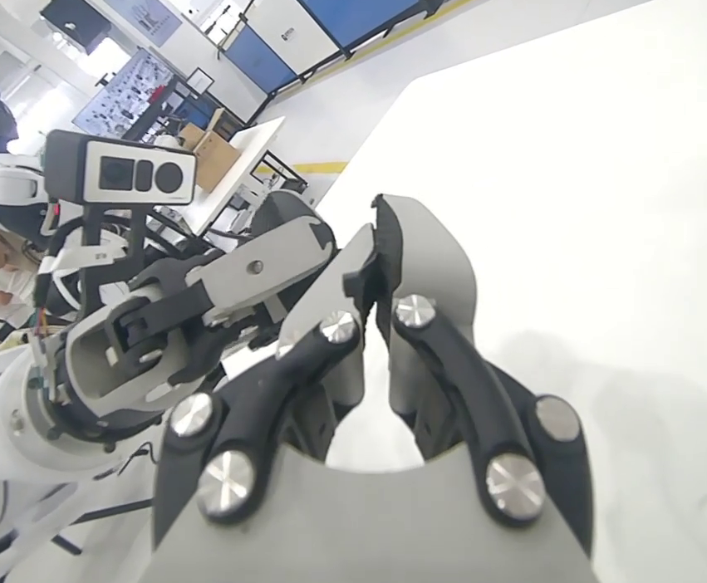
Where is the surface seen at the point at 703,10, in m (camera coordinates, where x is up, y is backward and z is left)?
(0.240, -0.259, -0.302)

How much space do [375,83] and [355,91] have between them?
0.245 metres

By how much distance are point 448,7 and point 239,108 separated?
3.356 metres

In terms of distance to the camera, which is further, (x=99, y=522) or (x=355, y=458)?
(x=99, y=522)

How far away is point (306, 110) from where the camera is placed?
346.9 cm

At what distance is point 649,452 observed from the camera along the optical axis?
0.189 m

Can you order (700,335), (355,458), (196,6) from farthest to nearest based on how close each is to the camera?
(196,6) > (355,458) > (700,335)

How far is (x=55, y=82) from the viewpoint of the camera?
4.523m

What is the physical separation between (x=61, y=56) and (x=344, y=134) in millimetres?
4302

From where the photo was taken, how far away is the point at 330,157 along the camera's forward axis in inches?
98.30

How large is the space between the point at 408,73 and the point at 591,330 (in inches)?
98.28

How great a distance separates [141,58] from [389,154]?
16.759 ft

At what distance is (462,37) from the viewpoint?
1.959m

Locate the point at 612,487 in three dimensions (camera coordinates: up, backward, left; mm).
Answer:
(-95, -194, -131)

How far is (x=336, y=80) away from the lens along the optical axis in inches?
127.41

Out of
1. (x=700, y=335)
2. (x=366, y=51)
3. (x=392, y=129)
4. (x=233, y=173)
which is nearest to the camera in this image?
(x=700, y=335)

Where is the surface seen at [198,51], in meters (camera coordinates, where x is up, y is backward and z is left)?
(3.109, -4.491, 1.968)

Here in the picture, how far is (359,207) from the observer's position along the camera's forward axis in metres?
0.530

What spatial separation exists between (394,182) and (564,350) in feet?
1.065

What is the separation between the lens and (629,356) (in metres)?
0.210

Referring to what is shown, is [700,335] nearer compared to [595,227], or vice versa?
[700,335]

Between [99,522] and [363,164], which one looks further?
[99,522]

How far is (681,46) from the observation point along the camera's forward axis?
0.855 feet
